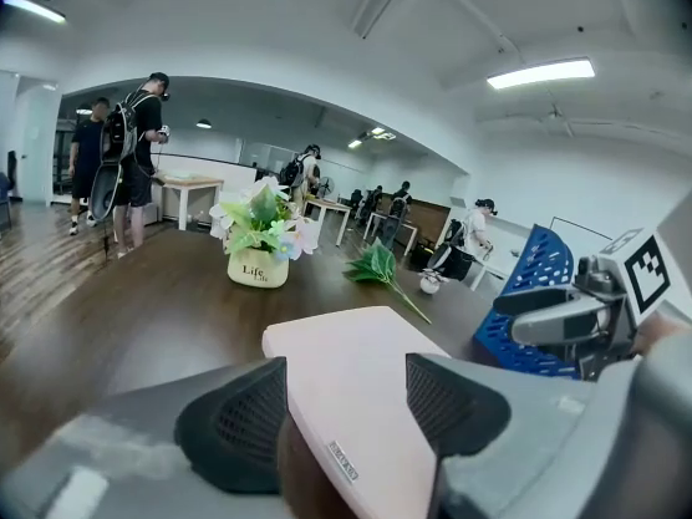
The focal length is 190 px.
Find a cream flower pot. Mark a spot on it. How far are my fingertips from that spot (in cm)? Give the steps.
Where the fingertips would meet: at (357, 349), depth ≈ 11.0 cm
Cream flower pot: at (254, 268), depth ≈ 32.7 cm
Forward = object depth - fingertip depth = 32.7 - 11.0 = 21.7 cm
Right of the fingertips ≈ -17.5 cm
Down from the fingertips ≈ -4.4 cm
Distance = √(forward² + right² + down²) = √(21.7² + (-17.5)² + (-4.4)²) = 28.2 cm
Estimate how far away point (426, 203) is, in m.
4.016
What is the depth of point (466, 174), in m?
2.943
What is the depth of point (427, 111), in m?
2.294
